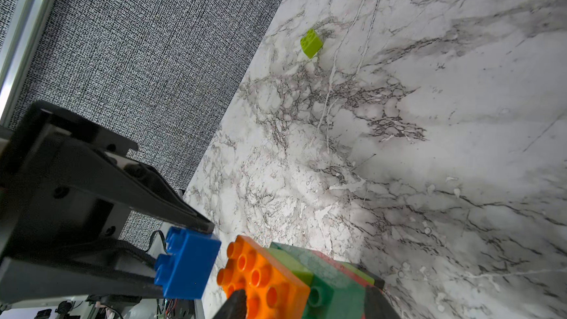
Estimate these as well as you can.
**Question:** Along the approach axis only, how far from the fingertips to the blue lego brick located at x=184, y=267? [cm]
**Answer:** It's 2.2 cm.

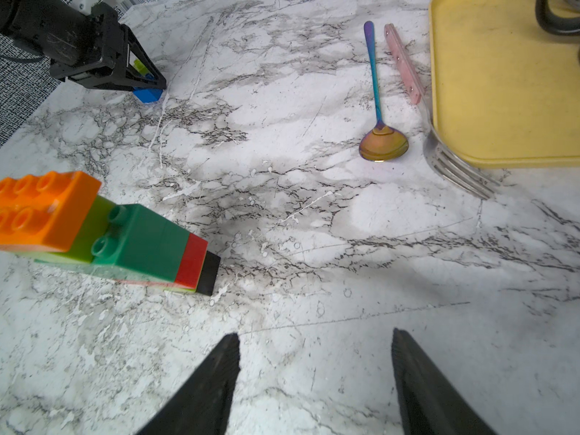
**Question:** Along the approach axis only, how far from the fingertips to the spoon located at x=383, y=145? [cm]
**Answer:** It's 13.8 cm.

